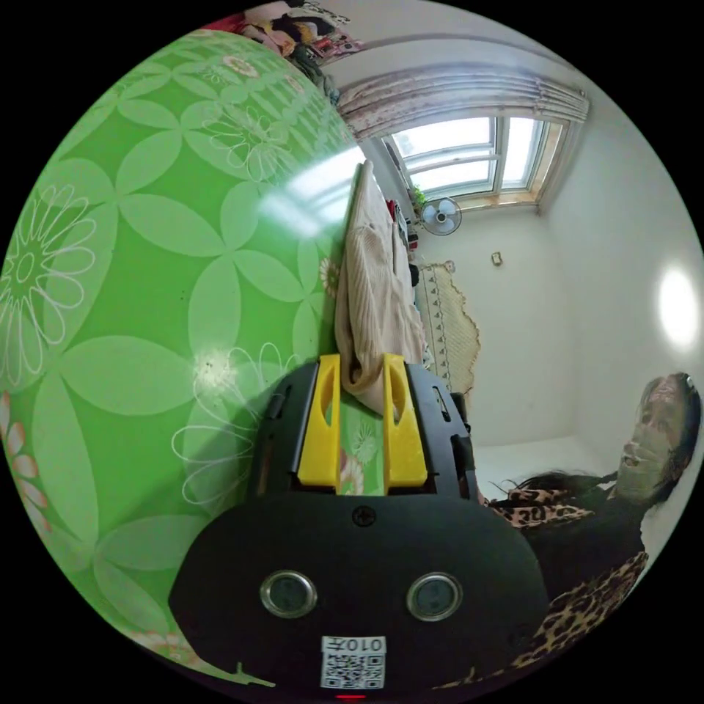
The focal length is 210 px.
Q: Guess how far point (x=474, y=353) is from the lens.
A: Its depth is about 298cm.
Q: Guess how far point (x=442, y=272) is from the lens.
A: Roughly 314cm from the viewpoint.
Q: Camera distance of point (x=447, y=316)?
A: 311cm from the camera.
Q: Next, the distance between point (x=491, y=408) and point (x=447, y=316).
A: It comes to 172cm.
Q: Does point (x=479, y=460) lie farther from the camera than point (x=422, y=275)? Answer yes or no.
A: no
